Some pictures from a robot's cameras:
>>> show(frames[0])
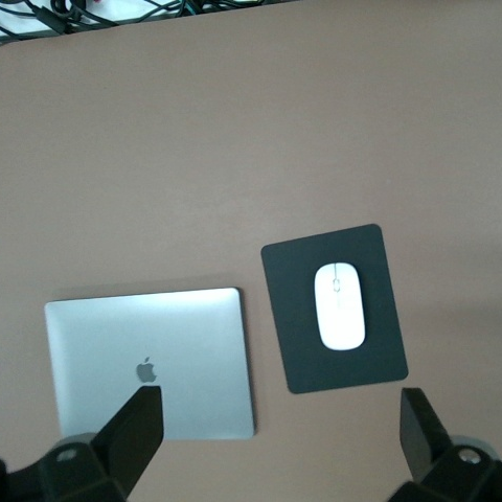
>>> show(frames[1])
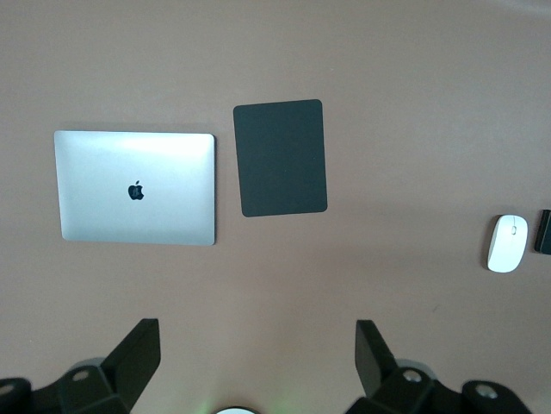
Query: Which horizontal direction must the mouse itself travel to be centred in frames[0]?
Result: left
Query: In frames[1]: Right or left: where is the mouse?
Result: right
